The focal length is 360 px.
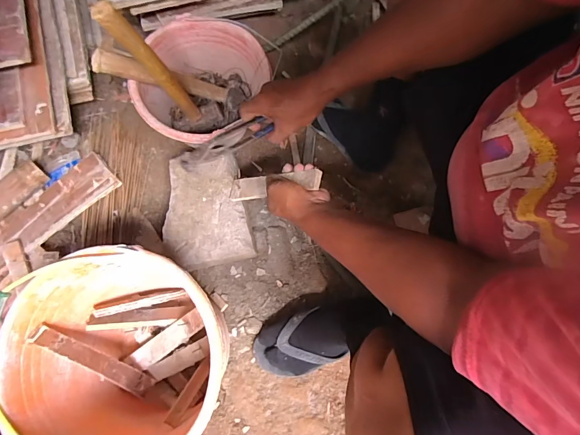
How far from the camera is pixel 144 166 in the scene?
0.777 m

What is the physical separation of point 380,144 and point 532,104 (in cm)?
55.3

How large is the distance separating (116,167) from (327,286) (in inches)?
20.68

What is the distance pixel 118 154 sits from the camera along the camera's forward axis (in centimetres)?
78.4

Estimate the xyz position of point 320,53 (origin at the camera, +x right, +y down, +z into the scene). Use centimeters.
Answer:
(7.7, -41.8, 90.7)

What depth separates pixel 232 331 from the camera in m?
0.671

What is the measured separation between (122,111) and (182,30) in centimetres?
26.0

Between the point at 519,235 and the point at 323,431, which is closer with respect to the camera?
the point at 519,235

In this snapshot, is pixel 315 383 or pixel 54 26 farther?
pixel 54 26

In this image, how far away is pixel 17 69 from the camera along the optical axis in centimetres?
65.5

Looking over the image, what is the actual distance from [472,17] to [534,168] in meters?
0.195

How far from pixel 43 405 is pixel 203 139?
0.468 metres

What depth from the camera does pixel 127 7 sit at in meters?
0.707

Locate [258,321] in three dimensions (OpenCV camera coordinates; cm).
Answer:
(-6.2, 20.1, 68.4)

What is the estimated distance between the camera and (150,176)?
30.37 inches

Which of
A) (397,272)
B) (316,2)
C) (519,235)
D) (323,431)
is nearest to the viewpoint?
(519,235)

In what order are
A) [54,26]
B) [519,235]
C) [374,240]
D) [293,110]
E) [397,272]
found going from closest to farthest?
[519,235], [397,272], [374,240], [293,110], [54,26]

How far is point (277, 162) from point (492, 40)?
504 mm

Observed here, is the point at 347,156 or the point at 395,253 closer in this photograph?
the point at 395,253

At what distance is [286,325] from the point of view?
0.640 m

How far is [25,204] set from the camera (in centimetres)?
77.3

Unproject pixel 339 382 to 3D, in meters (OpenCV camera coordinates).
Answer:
(0.094, 0.313, 0.678)

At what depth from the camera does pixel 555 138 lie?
25.7cm
